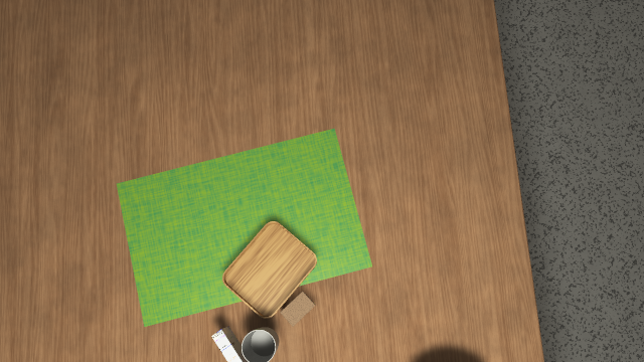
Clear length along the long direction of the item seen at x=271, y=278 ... 13.3 centimetres
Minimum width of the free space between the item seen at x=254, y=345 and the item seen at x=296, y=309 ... 2.8 centimetres
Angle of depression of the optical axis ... 79 degrees
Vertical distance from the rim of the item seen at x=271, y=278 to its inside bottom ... 2.0 centimetres
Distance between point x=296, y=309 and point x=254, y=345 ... 9.4 centimetres
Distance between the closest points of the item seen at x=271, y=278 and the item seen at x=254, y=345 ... 1.4 centimetres
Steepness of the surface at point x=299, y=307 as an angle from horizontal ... 0 degrees
